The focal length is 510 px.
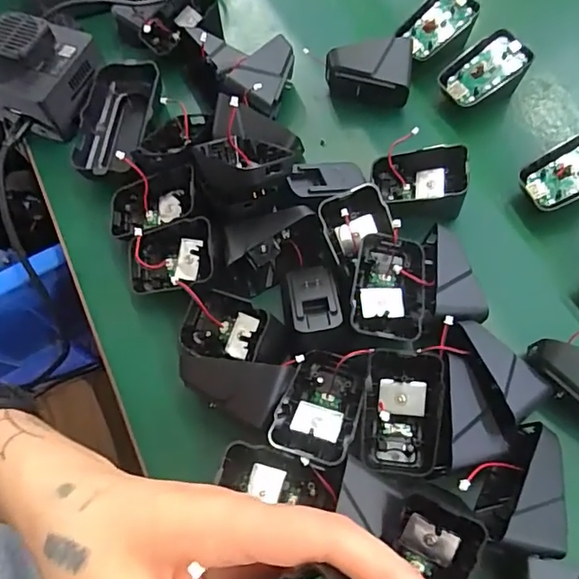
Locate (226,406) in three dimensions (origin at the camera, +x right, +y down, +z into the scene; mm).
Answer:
(-36, 69, 299)

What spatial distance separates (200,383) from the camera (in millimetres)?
303

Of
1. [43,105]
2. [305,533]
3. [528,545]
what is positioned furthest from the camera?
[43,105]

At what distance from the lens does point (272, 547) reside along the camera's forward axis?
168 mm

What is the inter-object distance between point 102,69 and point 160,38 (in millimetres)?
59

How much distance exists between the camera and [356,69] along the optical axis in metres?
0.40

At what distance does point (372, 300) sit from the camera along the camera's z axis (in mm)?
323

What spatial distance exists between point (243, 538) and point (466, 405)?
0.16m

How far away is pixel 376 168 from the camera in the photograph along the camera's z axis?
380mm

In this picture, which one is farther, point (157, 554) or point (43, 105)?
point (43, 105)

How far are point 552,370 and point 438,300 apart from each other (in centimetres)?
7.5

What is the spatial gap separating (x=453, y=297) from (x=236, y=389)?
0.464 feet

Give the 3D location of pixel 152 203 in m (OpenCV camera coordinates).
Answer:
(-0.099, -0.063, 0.392)

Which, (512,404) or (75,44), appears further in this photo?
(75,44)

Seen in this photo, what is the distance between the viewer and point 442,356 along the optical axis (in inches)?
11.38

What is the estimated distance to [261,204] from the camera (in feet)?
1.15

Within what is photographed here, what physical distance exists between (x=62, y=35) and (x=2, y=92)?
6.5 centimetres

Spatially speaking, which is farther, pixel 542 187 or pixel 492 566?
pixel 542 187

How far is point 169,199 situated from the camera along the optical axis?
388 mm

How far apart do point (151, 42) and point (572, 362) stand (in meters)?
0.42

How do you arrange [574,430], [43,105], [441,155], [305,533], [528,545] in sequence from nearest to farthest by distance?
[305,533] < [528,545] < [574,430] < [441,155] < [43,105]

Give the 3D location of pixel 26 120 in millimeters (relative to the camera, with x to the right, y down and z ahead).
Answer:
(-207, -133, 432)

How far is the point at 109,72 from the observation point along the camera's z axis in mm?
447
